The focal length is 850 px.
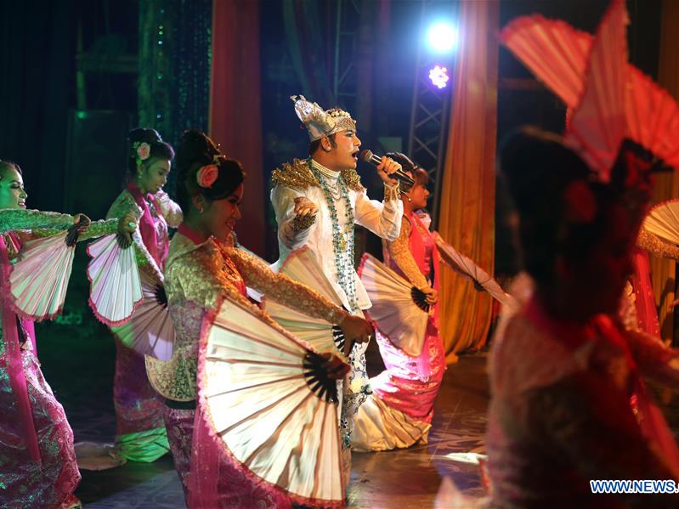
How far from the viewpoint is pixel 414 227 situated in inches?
204

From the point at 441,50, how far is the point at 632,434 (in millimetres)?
7154

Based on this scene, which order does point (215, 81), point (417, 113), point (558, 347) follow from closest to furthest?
point (558, 347) → point (215, 81) → point (417, 113)

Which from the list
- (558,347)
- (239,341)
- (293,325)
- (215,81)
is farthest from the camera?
(215,81)

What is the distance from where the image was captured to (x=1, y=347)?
3636mm

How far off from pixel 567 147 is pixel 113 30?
9029 mm

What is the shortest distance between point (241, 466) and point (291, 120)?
6.83 m

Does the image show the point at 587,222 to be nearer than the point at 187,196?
Yes

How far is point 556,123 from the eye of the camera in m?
9.91

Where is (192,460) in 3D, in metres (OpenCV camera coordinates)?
(-0.47, 0.65, 2.68)

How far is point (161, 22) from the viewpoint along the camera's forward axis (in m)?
7.61

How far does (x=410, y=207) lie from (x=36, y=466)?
2.69 metres

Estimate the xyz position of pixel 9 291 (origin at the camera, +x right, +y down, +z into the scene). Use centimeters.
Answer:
(-143, 16, 367)

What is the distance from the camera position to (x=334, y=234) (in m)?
4.25

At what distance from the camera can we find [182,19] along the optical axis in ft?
24.4

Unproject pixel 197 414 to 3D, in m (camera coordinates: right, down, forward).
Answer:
(-0.44, 0.50, 2.63)

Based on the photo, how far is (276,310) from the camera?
319cm

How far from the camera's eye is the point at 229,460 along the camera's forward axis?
2473 millimetres

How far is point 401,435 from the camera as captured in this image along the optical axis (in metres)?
4.96

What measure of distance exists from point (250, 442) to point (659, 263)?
590cm

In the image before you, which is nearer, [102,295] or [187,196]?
[187,196]

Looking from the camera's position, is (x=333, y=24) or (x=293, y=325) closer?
(x=293, y=325)

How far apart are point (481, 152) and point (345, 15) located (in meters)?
2.04
